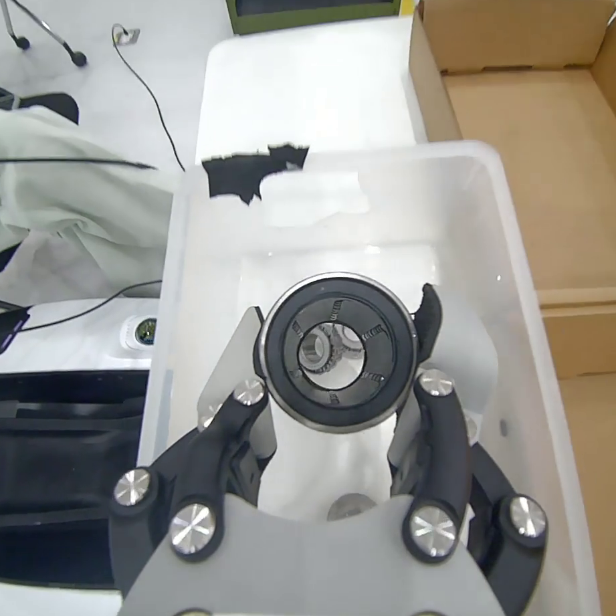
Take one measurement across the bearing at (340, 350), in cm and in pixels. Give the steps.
True size ~ 4.9 cm
Edges: (287, 413), (390, 292)
Apparent size = sqrt((390 - 287)**2 + (413 - 292)**2) = 159 px
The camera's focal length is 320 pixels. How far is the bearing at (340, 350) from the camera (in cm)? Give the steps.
Depth = focal length * true size / apparent size = 320 * 4.9 / 159 = 9.9 cm
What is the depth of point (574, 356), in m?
0.200
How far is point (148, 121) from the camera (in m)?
1.200
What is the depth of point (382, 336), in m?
0.104
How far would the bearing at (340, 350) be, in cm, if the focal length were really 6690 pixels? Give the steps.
Depth = focal length * true size / apparent size = 6690 * 4.9 / 159 = 206.2 cm
